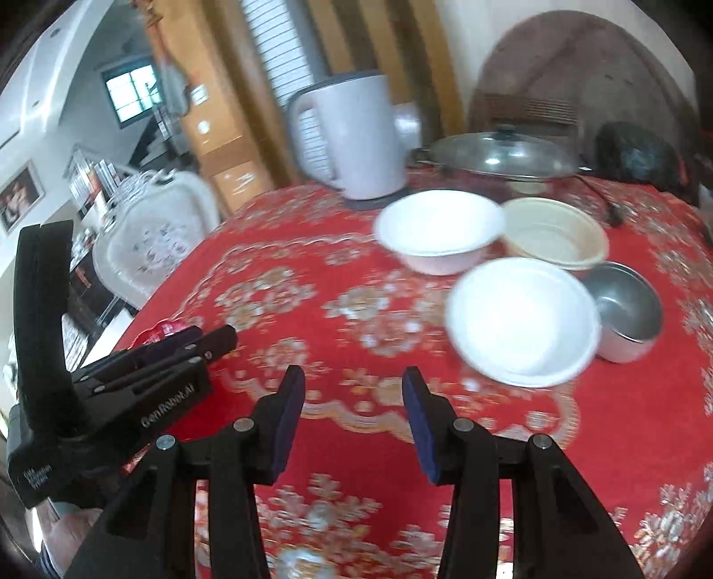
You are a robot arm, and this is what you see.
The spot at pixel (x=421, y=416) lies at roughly 0.088 metres from the camera.
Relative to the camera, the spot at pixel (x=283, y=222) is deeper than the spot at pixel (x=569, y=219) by 0.264 metres.
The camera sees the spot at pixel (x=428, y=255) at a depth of 0.251 metres.
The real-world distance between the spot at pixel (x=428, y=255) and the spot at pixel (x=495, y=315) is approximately 0.085 metres.
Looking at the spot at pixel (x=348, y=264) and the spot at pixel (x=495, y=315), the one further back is the spot at pixel (x=348, y=264).
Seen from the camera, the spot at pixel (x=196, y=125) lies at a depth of 0.908 metres.
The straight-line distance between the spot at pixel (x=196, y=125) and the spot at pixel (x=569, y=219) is 1.380 metres.
